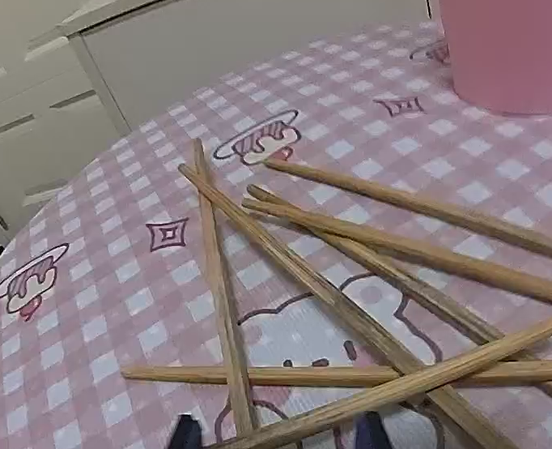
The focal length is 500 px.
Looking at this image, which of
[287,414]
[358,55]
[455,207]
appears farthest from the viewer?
[358,55]

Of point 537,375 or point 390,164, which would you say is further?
point 390,164

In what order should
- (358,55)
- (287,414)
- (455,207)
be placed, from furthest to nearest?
(358,55) > (455,207) > (287,414)

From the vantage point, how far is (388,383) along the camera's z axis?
0.142 m

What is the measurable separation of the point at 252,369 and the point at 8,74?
1.253 meters

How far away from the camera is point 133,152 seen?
326mm

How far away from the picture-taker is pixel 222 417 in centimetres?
15.5

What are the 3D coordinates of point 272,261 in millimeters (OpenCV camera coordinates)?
(-1, 15, 204)

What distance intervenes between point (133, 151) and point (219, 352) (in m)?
0.193

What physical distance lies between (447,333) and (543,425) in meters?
0.045

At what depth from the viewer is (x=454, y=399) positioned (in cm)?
13.4

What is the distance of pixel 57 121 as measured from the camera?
1211mm

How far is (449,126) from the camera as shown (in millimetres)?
241

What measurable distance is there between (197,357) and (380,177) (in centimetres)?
11.4

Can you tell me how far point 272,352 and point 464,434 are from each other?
0.235 ft

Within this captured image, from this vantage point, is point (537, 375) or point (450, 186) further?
point (450, 186)

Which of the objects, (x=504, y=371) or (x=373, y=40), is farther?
(x=373, y=40)

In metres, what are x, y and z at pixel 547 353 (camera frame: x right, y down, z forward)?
(0.085, 0.038, 0.136)

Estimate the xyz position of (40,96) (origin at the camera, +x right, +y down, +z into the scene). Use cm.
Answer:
(-59.8, -34.7, 116.2)

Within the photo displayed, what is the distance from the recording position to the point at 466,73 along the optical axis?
24.5 cm

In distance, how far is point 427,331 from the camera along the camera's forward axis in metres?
0.157

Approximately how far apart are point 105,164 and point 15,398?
0.590ft

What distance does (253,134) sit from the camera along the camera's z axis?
28.9 centimetres
